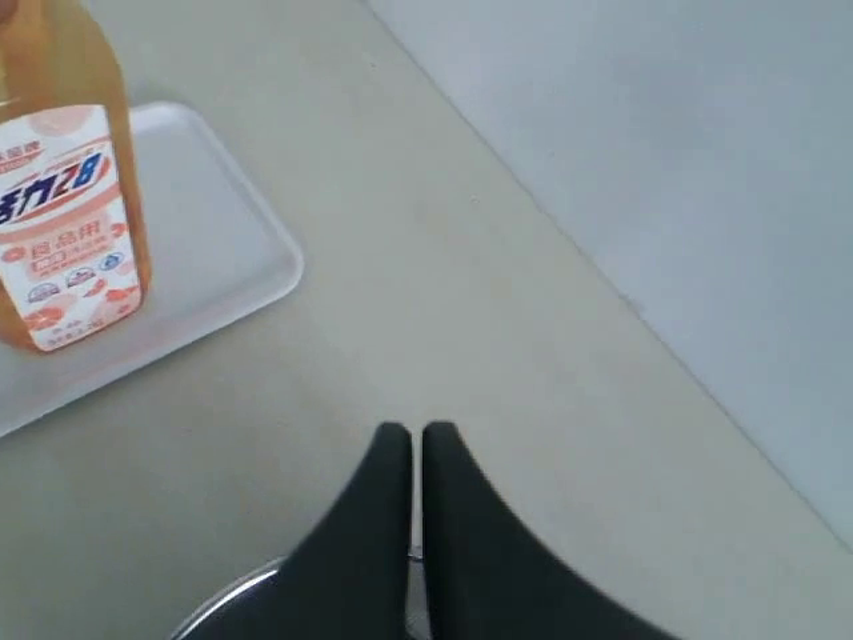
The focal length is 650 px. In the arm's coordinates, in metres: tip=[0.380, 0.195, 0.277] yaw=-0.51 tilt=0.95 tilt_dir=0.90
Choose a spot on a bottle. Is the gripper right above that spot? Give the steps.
Bottle: at (75, 263)
Where the gripper would land: (297, 625)
Gap right in the image ≈ -0.123 m
Gap up in the image ≈ 0.136 m
Image right, in the arm's axes = (cos(yaw), sin(yaw)) = (cos(-0.51), sin(-0.51)) = (0.873, -0.488)
Image up, in the arm's axes = (-sin(yaw), cos(yaw)) = (0.488, 0.873)
Move = gap right × image right + gap up × image up = -0.123 × (0.873, -0.488) + 0.136 × (0.488, 0.873) = (-0.041, 0.179) m
Goal = tip + move = (0.380, 0.195) + (-0.041, 0.179) = (0.339, 0.374) m
Distance to move = √((-0.041)² + 0.179²) = 0.184 m
Lined up (within 0.02 m)? 0.184 ≥ 0.02, so no
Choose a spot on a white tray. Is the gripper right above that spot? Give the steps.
White tray: at (200, 196)
Where the gripper would land: (297, 625)
Gap right in the image ≈ -0.092 m
Gap up in the image ≈ 0.246 m
Image right, in the arm's axes = (cos(yaw), sin(yaw)) = (cos(-0.51), sin(-0.51)) = (0.873, -0.488)
Image up, in the arm's axes = (-sin(yaw), cos(yaw)) = (0.488, 0.873)
Move = gap right × image right + gap up × image up = -0.092 × (0.873, -0.488) + 0.246 × (0.488, 0.873) = (0.040, 0.260) m
Goal = tip + move = (0.380, 0.195) + (0.040, 0.260) = (0.420, 0.455) m
Distance to move = √(0.040² + 0.260²) = 0.263 m
Lined up (within 0.02 m)? 0.263 ≥ 0.02, so no
